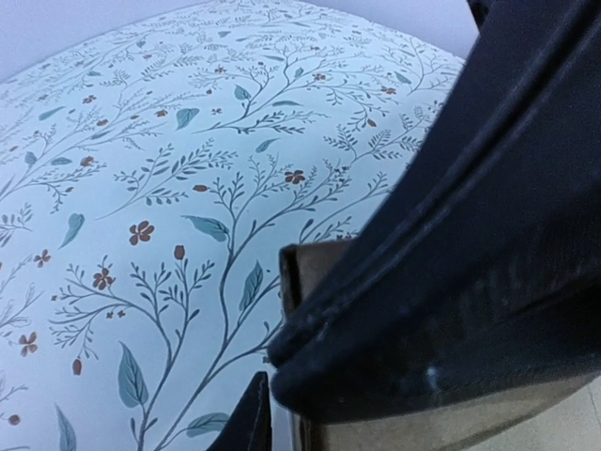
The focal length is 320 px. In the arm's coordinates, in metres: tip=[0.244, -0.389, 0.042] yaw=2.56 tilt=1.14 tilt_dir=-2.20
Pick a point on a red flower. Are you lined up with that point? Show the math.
Red flower: pixel (295, 178)
Going straight down, the gripper lands at: (288, 403)
Offset right in the image ~ 0.002 m
Offset up in the image ~ 0.139 m
Image right, in the arm's axes = (cos(yaw), sin(yaw)) = (cos(2.56), sin(2.56)) = (-0.836, 0.549)
Image up, in the arm's axes = (-sin(yaw), cos(yaw)) = (-0.549, -0.836)
Move = offset right * image right + offset up * image up = 0.002 * (-0.836, 0.549) + 0.139 * (-0.549, -0.836) = (-0.078, -0.115) m
Target = tip + move = (0.244, -0.389) + (-0.078, -0.115) = (0.166, -0.504) m
Length of the move = sqrt((-0.078)**2 + (-0.115)**2) = 0.139 m
Lined up (within 0.02 m)? 0.139 >= 0.02, so no
